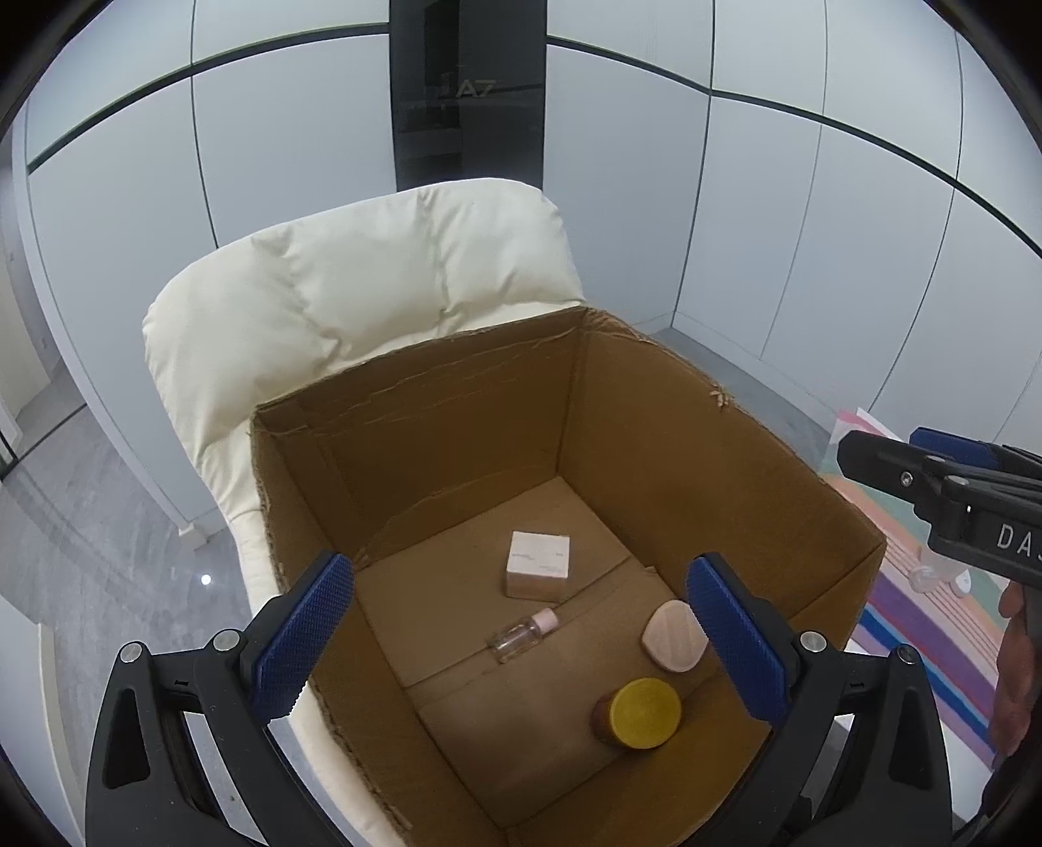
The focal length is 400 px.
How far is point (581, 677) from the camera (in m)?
0.300
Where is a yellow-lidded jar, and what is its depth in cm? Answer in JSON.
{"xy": [642, 712], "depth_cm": 23.0}
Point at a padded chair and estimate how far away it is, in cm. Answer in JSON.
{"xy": [365, 287], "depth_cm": 38.3}
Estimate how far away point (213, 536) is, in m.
0.847
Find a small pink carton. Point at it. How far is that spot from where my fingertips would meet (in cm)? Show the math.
Where the fingertips would meet: at (517, 544), depth ≈ 13.1 cm
Small pink carton: at (539, 564), depth ≈ 32.5 cm
Ahead = object depth − fingertip depth = 32.5 − 13.1 = 19.4 cm
Right of the fingertips ≈ 1.8 cm
Down from the fingertips ≈ 7.0 cm
Distance = √(ahead² + right² + down²) = √(19.4² + 1.8² + 7.0²) = 20.7 cm
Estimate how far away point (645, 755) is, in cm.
21.6
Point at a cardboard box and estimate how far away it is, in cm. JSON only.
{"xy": [684, 424], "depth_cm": 28.2}
